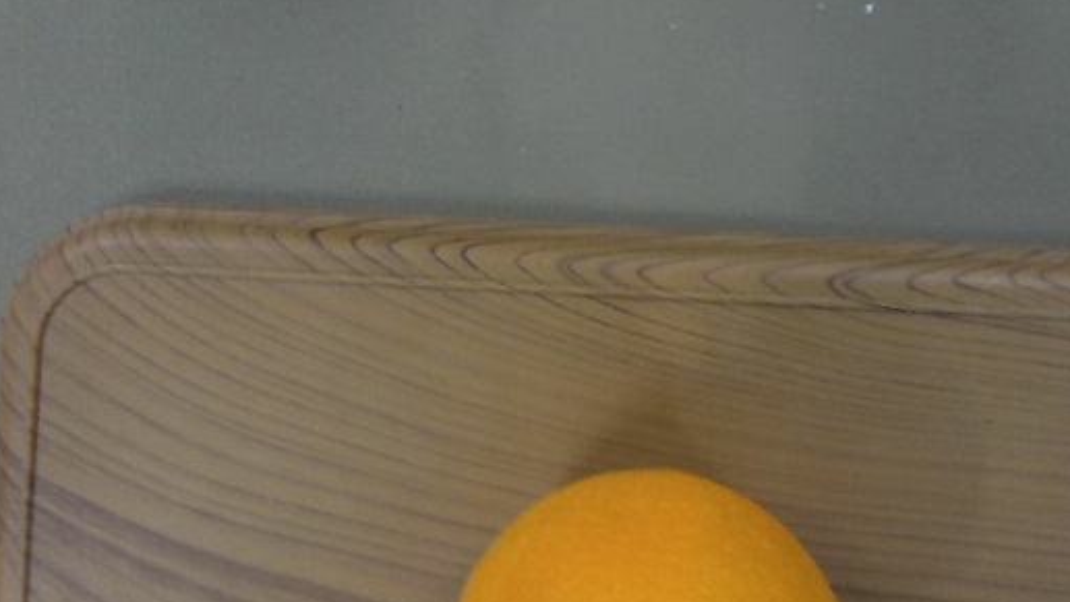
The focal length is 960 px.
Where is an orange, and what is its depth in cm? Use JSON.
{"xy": [638, 576], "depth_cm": 15.8}
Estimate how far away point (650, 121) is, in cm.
22.8
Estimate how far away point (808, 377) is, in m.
0.21
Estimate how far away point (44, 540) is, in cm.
21.3
